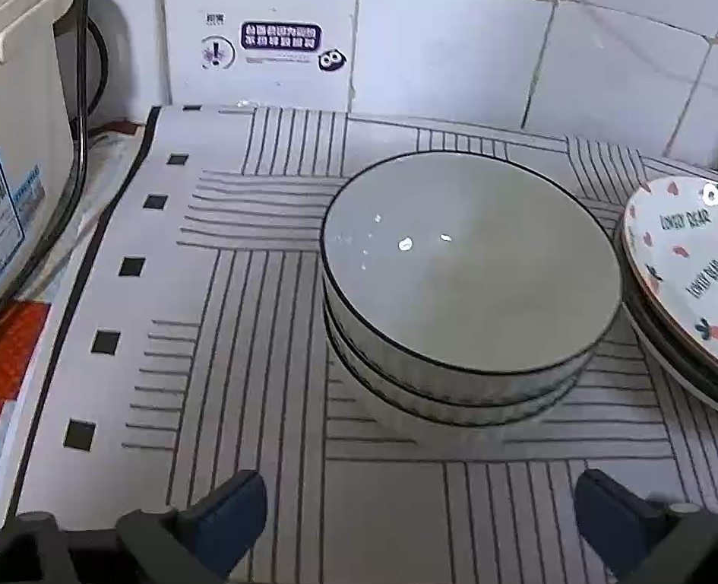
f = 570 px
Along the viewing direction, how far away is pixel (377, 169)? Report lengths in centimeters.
23.6 cm.
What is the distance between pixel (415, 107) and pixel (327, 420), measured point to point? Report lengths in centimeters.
29.2 cm.
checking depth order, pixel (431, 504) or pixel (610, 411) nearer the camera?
Pixel (431, 504).
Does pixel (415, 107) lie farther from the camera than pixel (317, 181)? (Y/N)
Y.
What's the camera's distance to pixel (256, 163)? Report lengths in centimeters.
40.6 cm.
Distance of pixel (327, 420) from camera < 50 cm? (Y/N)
Y.
